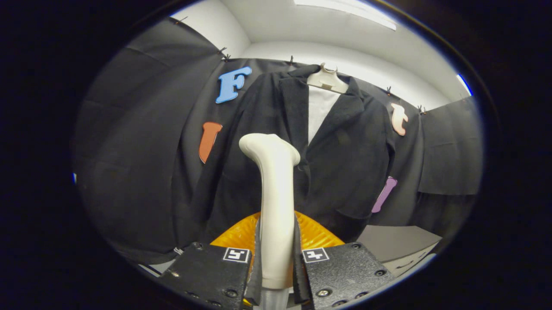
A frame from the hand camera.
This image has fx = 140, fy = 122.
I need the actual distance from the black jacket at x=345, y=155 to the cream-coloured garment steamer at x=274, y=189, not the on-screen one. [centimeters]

20.0

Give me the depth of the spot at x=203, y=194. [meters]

0.275

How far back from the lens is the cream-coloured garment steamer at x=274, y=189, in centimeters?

12.2

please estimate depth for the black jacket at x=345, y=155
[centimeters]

26.2

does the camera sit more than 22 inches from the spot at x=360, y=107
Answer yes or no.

no

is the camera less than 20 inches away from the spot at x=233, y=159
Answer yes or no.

yes

